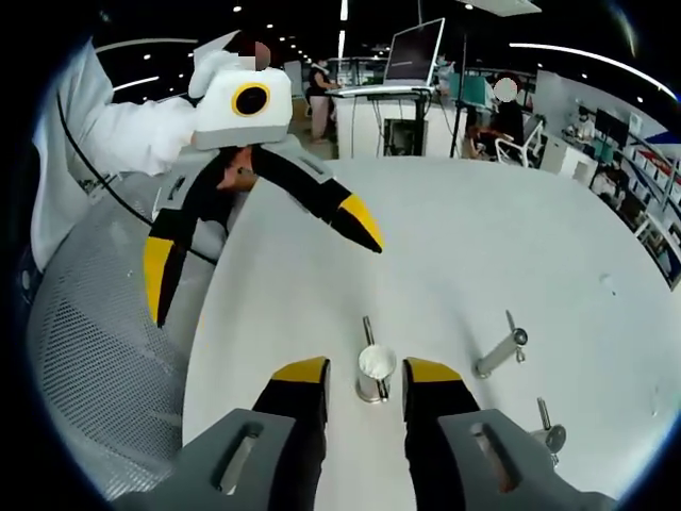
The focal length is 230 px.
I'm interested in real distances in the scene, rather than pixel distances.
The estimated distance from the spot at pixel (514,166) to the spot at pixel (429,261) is 0.568 m.
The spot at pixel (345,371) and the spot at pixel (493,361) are 0.114 m apart.
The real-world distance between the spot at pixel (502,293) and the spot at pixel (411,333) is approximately 0.119 m.
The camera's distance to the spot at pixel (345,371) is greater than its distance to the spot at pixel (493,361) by 0.032 m.
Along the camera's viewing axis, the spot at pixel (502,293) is 0.206 m out.
